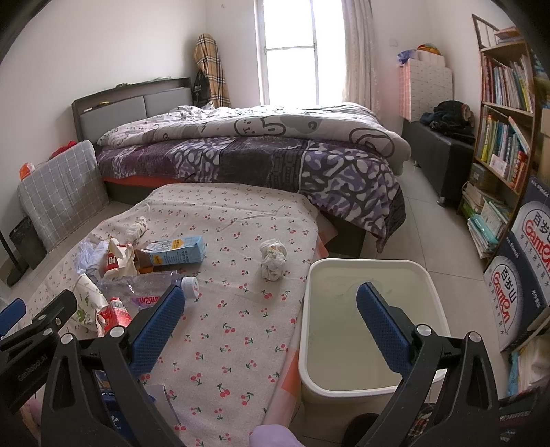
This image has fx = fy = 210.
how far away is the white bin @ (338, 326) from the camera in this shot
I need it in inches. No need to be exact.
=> 15
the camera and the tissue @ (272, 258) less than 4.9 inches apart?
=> No
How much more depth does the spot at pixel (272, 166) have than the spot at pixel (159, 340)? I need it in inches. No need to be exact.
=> 20
